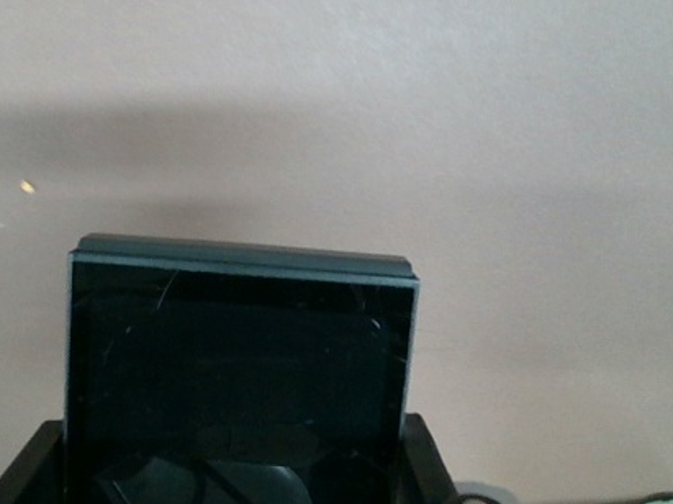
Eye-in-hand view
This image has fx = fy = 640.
Guess how far the phone at x=236, y=385 is from the lens.
Answer: Estimated at 0.131 m.
Range to point x=326, y=218?
Answer: Close to 0.283 m.
what depth is point x=210, y=17 at
Answer: Close to 0.254 m.
I'd like the distance from the camera to point x=372, y=64.
Answer: Around 0.266 m.
